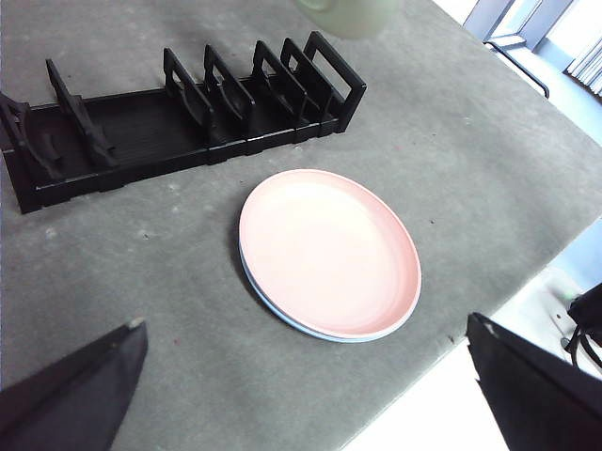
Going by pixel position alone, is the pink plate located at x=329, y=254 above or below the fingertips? In the picture, the pink plate located at x=329, y=254 is above the fingertips.
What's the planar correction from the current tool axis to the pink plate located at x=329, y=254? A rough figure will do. Move the gripper 2 cm to the right and 12 cm down.
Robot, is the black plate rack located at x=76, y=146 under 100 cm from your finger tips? Yes
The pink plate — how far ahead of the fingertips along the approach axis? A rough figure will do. Roughly 32 cm.
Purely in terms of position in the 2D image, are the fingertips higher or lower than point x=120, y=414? In the 2D image, the fingertips appear higher than point x=120, y=414.
